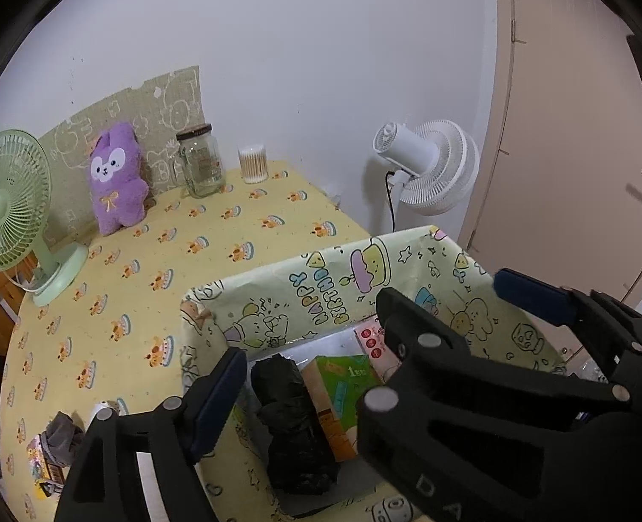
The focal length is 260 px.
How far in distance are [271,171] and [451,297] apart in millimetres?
490

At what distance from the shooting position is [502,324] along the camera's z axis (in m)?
0.140

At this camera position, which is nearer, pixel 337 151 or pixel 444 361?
pixel 444 361

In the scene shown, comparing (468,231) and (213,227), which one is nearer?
(213,227)

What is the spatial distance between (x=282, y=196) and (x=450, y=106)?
761 mm

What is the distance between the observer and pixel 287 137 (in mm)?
615

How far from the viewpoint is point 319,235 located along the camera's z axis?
0.362 meters

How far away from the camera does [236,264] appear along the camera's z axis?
32.1cm

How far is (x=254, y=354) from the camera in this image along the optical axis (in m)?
0.196

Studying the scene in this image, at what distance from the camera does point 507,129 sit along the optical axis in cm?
75.7

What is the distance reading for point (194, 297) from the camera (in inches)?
5.78

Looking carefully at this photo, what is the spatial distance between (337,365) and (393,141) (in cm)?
55.2

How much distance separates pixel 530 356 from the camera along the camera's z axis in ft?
0.388

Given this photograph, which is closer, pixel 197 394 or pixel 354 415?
pixel 197 394

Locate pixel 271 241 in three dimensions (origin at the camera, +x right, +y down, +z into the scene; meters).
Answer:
(-0.067, -0.026, 0.354)

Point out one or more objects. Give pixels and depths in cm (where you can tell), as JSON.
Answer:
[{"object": "cotton swab tub", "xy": [253, 164], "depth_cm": 49.8}, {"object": "green desk fan", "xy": [17, 213]}, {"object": "door", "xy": [574, 132]}, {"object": "grey cloth", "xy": [62, 439]}, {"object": "white floor fan", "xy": [430, 166], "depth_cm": 61.6}, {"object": "yellow tablecloth", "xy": [128, 281], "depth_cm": 30.7}]

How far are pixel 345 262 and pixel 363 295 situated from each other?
3.8 centimetres

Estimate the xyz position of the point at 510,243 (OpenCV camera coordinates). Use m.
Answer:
(0.841, -0.093, 0.947)
